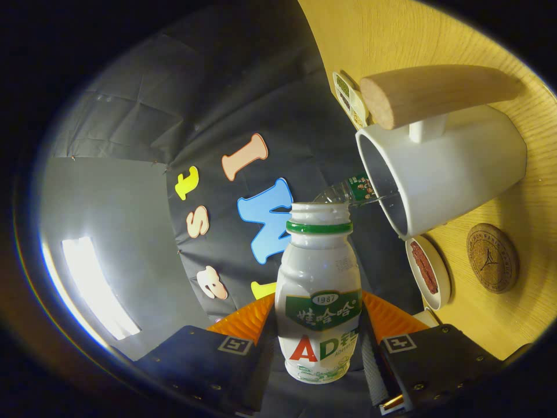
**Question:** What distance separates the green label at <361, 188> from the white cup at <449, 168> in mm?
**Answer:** Roughly 239mm in a straight line.

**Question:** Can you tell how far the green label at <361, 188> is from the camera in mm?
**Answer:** It's roughly 276mm from the lens.

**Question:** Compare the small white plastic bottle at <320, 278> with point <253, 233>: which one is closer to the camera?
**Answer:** The small white plastic bottle at <320, 278> is closest.

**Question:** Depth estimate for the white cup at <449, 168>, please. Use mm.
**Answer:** Its depth is about 47mm.

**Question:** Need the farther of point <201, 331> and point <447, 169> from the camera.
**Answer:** Farther: point <201, 331>

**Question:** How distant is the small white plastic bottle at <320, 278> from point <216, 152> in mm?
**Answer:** ~1183mm

